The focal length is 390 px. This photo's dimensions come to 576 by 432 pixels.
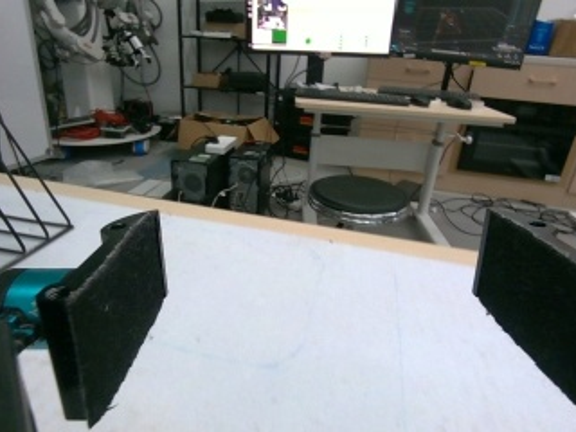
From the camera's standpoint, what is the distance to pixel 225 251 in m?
0.408

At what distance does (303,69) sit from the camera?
295.3 cm

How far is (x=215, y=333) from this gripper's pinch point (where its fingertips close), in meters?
0.209

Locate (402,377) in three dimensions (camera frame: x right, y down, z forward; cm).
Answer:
(8.0, 11.2, 27.3)

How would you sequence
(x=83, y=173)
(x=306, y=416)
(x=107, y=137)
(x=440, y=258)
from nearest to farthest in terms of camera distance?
(x=306, y=416), (x=440, y=258), (x=83, y=173), (x=107, y=137)

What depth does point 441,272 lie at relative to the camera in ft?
1.315

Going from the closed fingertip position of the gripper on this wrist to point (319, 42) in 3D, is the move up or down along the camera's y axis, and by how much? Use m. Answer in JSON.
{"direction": "up", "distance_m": 0.736}

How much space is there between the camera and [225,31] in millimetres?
2913

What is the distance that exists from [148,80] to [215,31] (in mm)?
745

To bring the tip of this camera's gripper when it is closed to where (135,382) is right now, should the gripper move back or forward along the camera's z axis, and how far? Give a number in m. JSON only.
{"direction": "forward", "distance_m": 0.136}

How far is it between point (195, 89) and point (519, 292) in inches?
137.05

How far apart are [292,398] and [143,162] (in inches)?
103.75

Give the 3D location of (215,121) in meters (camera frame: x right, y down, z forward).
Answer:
(-0.527, -0.684, 2.811)

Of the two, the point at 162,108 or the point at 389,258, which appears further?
the point at 162,108

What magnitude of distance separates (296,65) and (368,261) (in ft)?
9.353

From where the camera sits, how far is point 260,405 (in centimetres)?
24.2

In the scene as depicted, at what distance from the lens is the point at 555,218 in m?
2.239

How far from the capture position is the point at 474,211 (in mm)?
2285

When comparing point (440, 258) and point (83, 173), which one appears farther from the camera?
point (83, 173)

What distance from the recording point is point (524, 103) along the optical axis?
2.264 metres

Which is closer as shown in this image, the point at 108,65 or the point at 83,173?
the point at 83,173

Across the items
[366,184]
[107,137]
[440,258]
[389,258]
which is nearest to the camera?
[389,258]

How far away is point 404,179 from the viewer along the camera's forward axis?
8.439 feet

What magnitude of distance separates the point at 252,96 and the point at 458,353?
3121 mm

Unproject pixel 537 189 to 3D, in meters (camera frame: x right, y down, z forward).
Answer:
(1.516, -0.160, 2.394)

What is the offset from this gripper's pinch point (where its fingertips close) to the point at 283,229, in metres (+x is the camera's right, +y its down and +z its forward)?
(-0.012, 0.009, 0.389)

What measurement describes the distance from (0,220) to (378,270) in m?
0.421
